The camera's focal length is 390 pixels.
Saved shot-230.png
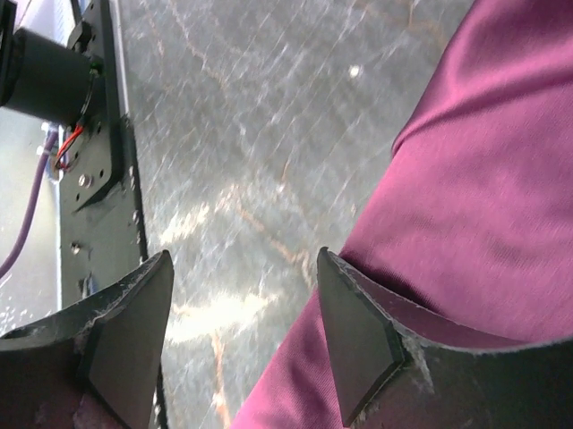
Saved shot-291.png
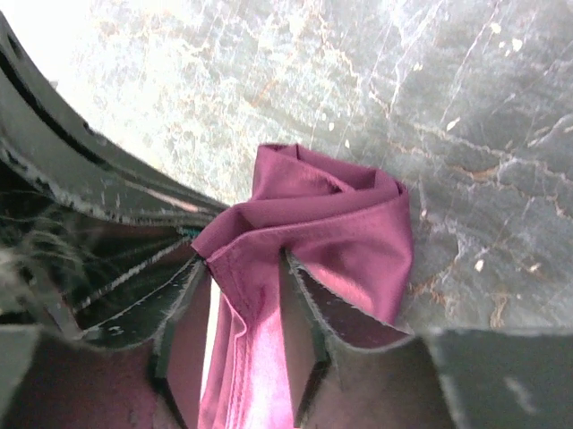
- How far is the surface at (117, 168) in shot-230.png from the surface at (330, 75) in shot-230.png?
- 173mm
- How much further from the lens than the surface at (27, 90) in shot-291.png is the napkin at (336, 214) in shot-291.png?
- 55mm.
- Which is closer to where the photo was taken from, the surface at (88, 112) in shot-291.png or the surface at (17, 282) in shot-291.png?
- The surface at (17, 282) in shot-291.png sits closer.
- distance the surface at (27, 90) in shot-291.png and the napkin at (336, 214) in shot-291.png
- Straight line: 103mm.
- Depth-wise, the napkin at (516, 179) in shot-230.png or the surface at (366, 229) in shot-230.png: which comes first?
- The napkin at (516, 179) in shot-230.png.
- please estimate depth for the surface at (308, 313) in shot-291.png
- It's 87mm away.
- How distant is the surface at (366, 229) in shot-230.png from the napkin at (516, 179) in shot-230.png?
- Somewhere around 47mm.
